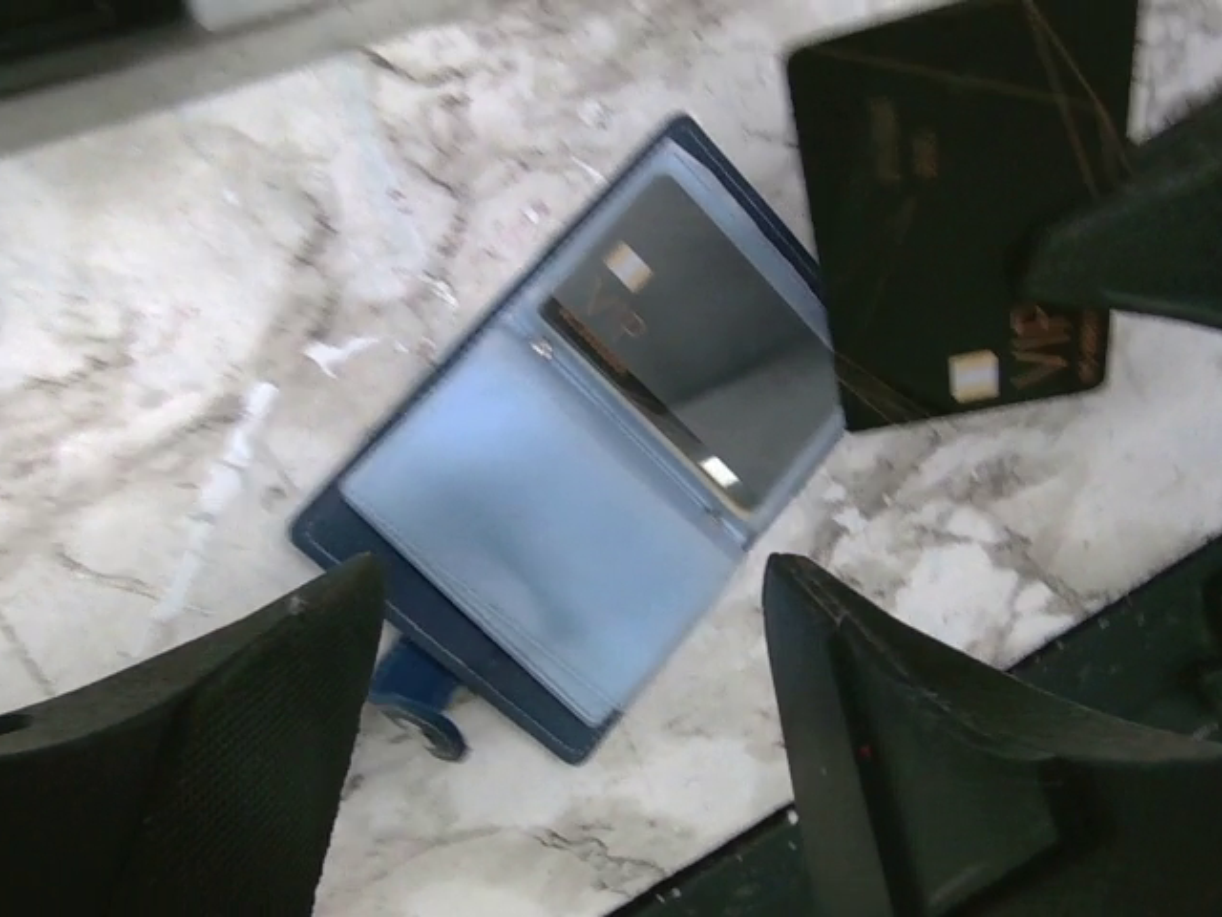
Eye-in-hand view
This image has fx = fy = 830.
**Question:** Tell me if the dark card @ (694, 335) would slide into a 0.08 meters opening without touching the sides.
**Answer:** yes

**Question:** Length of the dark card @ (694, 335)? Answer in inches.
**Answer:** approx. 3.2 inches

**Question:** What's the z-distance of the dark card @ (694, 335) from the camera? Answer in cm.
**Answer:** approx. 23.4 centimeters

